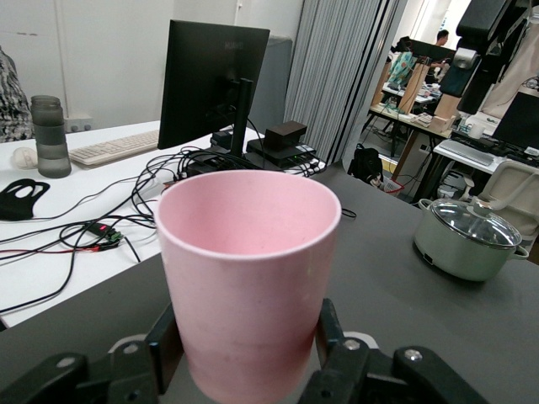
Would the lens need a longer focus distance for the pink cup than for the grey bottle at (47, 114)? Answer: no
If a wiper moved leftward across the whole photo, which would it pass later, the grey bottle at (47, 114) or the pink cup? Answer: the grey bottle
Consider two claims. First: the pink cup is farther from the lens than the grey bottle at (47, 114). Second: the grey bottle at (47, 114) is farther from the lens than the pink cup. Which one is wrong, the second claim or the first claim? Answer: the first claim
Which piece, right or left, would the pink cup land in if the picture were sliced top to bottom at a point between the grey bottle at (47, 114) and the pink cup? Answer: right
Pulling a blind down over this picture from the top, which disappears first: the grey bottle at (47, 114) or the pink cup? Answer: the grey bottle
